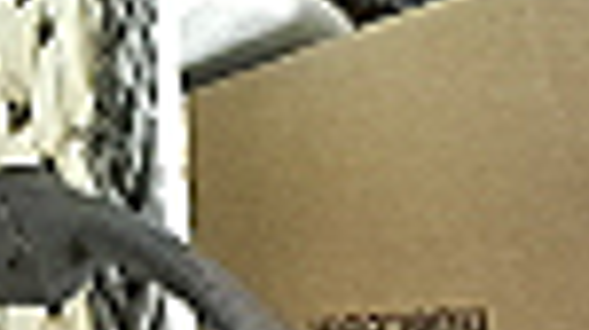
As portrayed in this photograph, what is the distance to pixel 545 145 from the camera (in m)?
0.303

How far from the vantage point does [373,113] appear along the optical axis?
0.326 meters

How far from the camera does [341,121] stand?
329 mm

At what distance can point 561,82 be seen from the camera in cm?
30.4

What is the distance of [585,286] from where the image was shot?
0.947 feet

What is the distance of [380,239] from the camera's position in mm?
314

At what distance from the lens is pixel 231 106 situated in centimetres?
34.3

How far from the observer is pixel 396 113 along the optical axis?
0.322 metres

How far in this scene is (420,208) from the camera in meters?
0.313
